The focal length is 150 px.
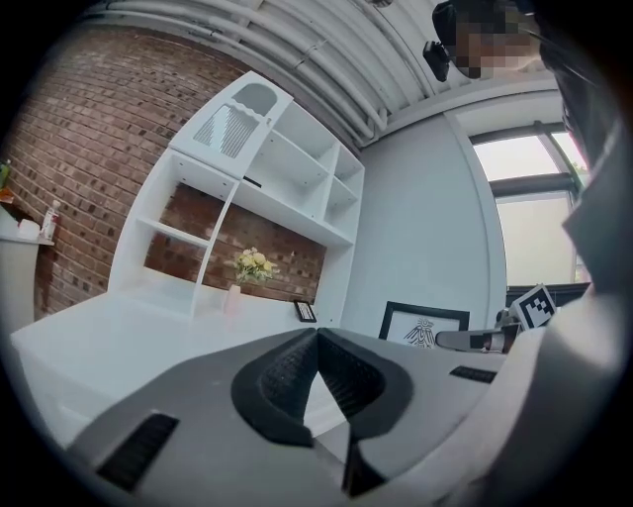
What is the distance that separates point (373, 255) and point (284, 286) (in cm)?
70.6

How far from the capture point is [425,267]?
32.01 inches

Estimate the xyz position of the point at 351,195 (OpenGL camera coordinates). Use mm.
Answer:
(233, 365, -916)

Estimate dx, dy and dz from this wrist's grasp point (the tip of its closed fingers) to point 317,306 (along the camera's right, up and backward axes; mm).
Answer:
(8, -301, -823)

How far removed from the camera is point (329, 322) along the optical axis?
824 millimetres

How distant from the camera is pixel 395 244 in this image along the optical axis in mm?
1017

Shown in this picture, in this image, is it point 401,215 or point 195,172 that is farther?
point 401,215

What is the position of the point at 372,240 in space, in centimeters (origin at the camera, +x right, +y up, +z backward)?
(46.3, 9.6, -116.8)

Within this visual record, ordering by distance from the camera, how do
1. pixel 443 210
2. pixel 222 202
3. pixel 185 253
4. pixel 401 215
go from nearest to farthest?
1. pixel 185 253
2. pixel 222 202
3. pixel 443 210
4. pixel 401 215

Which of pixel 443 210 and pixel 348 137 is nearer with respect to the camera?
pixel 443 210

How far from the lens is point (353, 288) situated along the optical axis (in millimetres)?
1155

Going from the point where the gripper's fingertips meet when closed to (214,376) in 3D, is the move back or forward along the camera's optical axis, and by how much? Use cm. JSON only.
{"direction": "back", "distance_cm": 6.7}

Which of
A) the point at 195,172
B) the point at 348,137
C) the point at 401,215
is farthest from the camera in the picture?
the point at 348,137

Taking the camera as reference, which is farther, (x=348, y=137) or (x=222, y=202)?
(x=348, y=137)

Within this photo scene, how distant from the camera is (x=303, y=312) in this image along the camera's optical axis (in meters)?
0.821

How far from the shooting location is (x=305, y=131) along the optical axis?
0.795 m

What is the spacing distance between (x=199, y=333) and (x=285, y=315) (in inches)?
21.54

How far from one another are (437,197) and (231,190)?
123.5cm

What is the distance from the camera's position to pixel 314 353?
0.314 ft

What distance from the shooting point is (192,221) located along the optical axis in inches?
23.33

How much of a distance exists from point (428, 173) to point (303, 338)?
55.44 inches

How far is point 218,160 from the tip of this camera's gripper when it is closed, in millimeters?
582

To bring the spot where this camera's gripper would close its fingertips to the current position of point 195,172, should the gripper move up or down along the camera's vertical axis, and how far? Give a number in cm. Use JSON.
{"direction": "up", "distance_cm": 34.3}

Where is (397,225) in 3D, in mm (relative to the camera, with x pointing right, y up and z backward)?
(621, 203, -1044)

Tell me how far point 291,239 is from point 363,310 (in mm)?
733

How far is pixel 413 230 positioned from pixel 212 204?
125.4cm

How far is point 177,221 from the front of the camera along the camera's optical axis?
54.6cm
